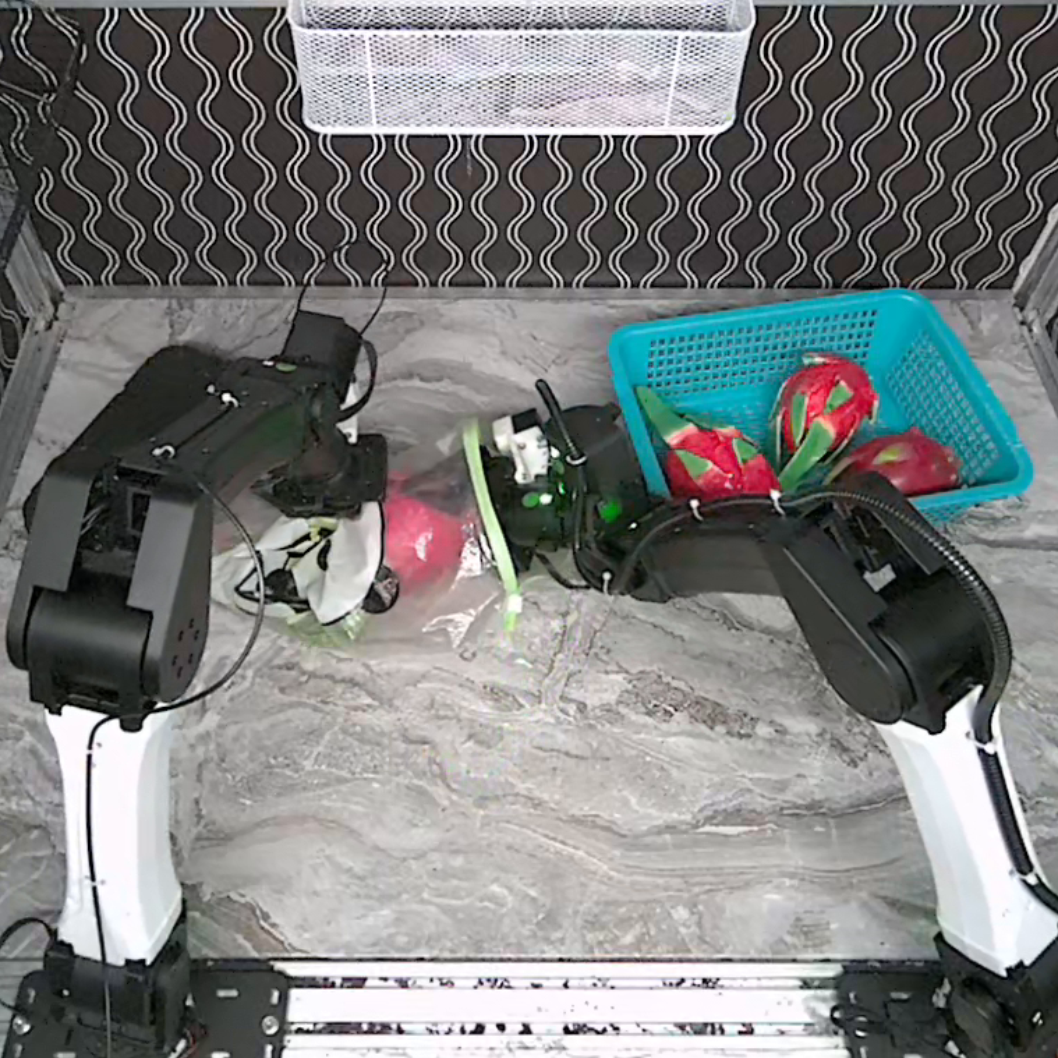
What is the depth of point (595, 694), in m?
0.924
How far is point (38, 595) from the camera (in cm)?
56.4
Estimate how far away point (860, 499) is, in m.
0.631
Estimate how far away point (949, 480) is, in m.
0.987
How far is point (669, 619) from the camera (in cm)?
97.0
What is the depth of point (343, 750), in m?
0.896
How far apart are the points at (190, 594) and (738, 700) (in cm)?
54.7
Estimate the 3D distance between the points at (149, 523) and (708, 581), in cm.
38.2
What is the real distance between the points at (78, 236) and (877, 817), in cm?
102.6
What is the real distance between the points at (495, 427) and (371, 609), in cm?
21.2
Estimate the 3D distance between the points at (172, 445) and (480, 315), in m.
0.631
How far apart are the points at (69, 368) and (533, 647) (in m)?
0.611
